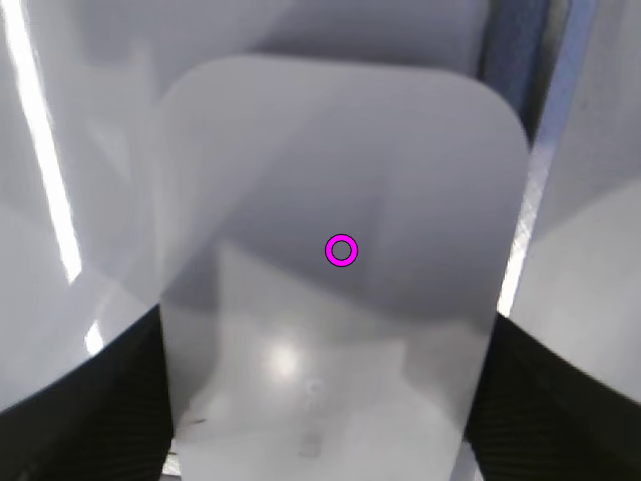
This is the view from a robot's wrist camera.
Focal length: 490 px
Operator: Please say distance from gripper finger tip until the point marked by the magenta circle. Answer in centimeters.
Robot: 4.1
